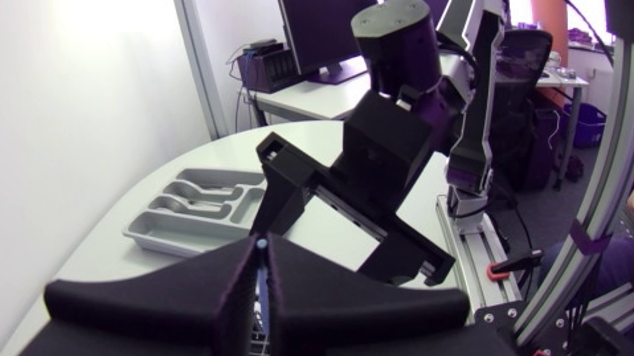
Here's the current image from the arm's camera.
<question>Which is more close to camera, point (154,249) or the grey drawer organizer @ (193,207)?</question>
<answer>Point (154,249)</answer>
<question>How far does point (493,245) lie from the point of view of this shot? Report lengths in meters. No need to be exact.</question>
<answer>0.45 m</answer>
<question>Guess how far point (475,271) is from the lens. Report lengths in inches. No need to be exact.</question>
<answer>16 in</answer>
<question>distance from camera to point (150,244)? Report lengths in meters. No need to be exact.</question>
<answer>0.56 m</answer>
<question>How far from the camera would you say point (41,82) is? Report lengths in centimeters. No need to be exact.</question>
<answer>49 cm</answer>
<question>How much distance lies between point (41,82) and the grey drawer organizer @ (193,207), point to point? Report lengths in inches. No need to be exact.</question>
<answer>21 in</answer>
